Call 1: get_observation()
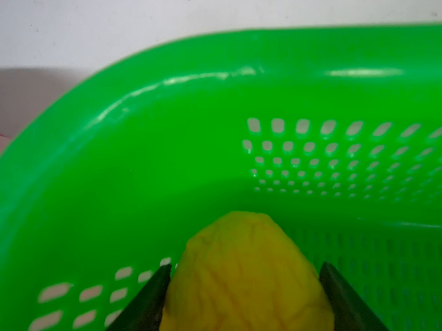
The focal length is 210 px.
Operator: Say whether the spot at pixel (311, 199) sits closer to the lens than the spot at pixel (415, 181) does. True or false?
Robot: False.
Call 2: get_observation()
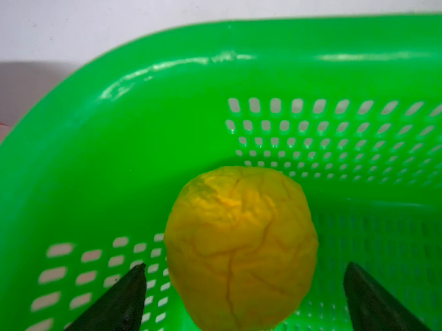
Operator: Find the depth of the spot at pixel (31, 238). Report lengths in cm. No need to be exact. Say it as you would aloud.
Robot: Seven centimetres.
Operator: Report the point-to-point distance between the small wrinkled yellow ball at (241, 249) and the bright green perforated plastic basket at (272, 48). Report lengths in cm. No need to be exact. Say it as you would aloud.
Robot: Six centimetres.
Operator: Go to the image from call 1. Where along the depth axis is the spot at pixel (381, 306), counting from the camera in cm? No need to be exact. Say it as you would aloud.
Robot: Eleven centimetres.
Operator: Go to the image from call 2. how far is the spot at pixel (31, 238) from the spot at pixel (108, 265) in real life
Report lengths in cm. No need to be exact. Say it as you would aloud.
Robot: Three centimetres.
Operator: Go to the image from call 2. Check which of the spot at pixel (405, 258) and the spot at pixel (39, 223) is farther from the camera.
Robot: The spot at pixel (405, 258).
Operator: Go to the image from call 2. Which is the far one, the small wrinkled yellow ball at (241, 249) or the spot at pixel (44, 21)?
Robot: The spot at pixel (44, 21).
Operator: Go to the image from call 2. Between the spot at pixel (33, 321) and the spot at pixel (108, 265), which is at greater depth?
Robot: The spot at pixel (108, 265).
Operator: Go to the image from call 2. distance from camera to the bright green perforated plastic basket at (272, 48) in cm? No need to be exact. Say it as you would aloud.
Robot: Six centimetres.
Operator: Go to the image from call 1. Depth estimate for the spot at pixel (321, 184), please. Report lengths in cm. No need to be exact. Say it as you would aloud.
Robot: Ten centimetres.
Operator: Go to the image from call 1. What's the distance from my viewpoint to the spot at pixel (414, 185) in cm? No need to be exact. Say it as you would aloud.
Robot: Eight centimetres.
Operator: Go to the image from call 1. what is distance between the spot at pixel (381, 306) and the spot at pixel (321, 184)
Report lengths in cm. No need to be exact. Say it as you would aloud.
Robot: Seven centimetres.
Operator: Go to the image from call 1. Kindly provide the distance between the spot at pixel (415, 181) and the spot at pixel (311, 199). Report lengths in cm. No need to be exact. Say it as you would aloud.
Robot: Five centimetres.
